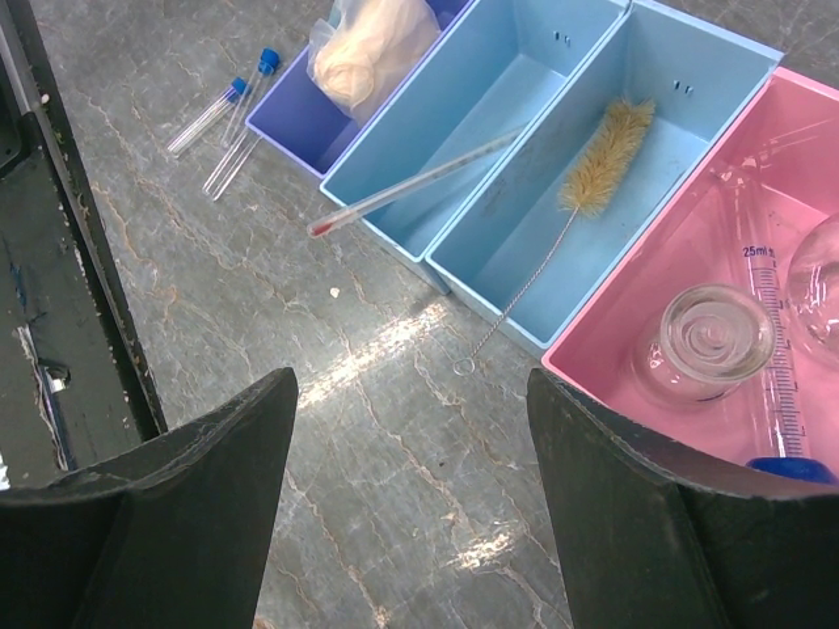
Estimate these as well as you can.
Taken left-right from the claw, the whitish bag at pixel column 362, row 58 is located 0.028 metres to the left.
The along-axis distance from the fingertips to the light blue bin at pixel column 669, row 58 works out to 0.188 metres.
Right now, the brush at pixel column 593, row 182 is 0.169 metres from the gripper tips.
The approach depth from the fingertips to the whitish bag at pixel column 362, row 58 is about 0.220 metres.
